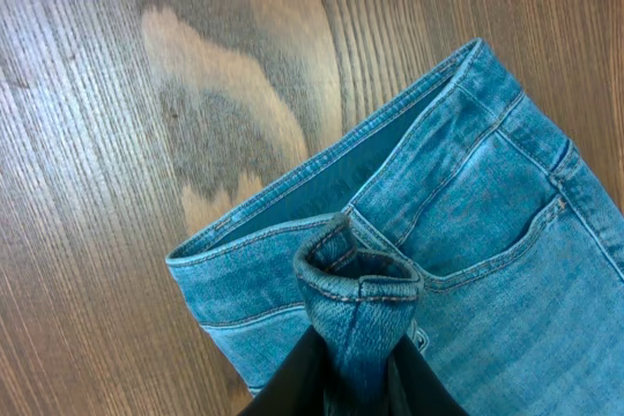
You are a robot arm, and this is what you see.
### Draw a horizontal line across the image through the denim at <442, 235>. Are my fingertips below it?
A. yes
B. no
A.

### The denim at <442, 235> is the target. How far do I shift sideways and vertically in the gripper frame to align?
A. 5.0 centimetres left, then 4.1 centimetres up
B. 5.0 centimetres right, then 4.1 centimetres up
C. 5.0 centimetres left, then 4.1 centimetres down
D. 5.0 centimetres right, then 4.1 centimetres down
D.

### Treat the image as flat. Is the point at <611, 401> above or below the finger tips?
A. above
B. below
B.

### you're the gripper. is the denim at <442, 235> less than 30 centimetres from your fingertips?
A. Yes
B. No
A.

